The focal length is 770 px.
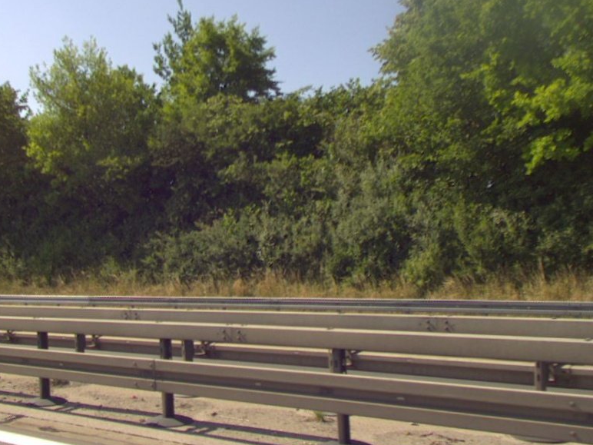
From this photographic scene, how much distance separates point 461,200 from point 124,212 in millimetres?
15537

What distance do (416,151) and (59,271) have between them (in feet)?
59.1

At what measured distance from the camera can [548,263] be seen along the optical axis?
77.3ft

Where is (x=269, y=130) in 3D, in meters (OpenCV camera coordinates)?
(-1.19, -3.68, 32.00)

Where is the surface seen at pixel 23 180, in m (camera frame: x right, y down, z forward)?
(-14.17, -2.15, 38.37)

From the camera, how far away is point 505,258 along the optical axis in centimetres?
2449

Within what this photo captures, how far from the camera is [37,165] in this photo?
35770mm

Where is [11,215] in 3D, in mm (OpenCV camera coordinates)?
(-15129, -432, 39180)

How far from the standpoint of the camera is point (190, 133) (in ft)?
108

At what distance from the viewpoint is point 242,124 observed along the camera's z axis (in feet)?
107

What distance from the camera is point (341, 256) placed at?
27.0m

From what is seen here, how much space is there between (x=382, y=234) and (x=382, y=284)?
1.66 meters

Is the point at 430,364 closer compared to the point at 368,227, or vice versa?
the point at 430,364

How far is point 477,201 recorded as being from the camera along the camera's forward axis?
2607 centimetres

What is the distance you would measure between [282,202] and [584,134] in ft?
33.3

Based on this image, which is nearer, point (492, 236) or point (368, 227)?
point (492, 236)

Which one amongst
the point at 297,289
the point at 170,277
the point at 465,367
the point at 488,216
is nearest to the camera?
the point at 465,367

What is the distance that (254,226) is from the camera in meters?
29.7

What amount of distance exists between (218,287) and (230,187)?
6178 millimetres

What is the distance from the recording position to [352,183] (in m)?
29.4

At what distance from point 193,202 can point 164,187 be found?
215 centimetres

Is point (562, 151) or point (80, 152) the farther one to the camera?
point (80, 152)

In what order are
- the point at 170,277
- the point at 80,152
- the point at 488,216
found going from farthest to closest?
the point at 80,152 > the point at 170,277 > the point at 488,216
